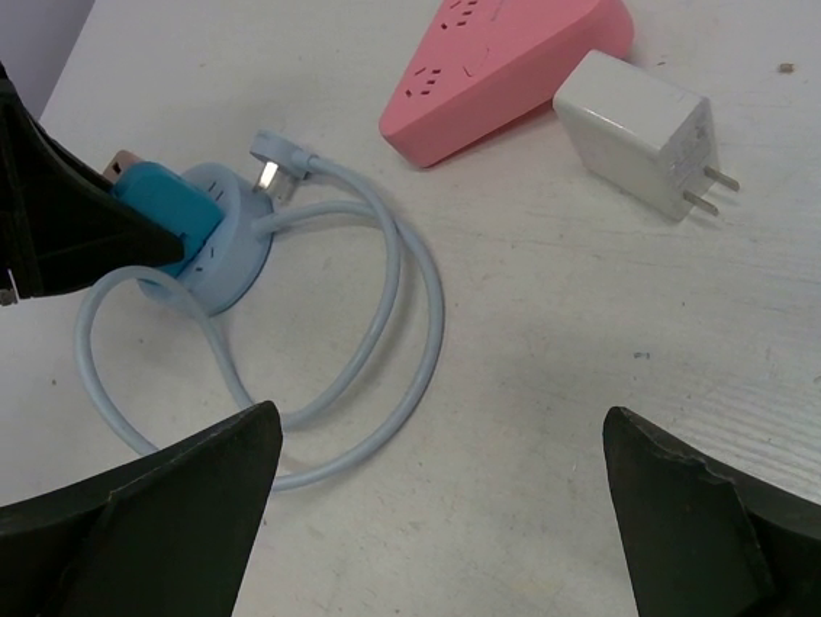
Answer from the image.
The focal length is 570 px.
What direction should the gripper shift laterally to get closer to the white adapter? right
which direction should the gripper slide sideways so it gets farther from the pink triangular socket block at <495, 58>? left
